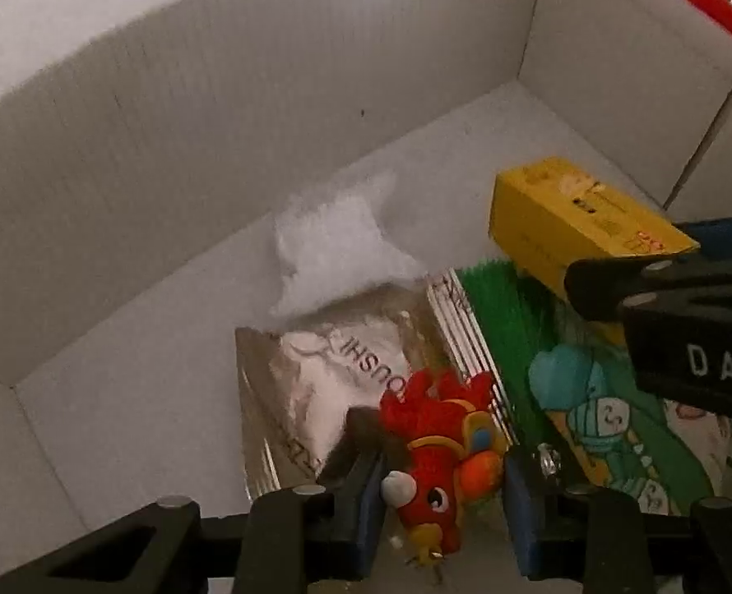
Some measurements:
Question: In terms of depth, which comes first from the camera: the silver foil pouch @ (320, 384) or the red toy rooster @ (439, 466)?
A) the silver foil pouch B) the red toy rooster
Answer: B) the red toy rooster

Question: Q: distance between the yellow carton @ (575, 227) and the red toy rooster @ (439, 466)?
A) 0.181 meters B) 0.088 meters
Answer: B) 0.088 meters

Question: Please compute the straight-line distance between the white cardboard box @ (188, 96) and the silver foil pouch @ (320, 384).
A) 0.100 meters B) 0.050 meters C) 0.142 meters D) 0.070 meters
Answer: A) 0.100 meters

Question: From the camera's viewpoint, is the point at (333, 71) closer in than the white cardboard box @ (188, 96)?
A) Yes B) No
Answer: B) No

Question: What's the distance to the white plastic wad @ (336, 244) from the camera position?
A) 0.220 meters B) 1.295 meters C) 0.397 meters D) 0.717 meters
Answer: A) 0.220 meters

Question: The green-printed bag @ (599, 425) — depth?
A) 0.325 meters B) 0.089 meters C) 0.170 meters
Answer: C) 0.170 meters

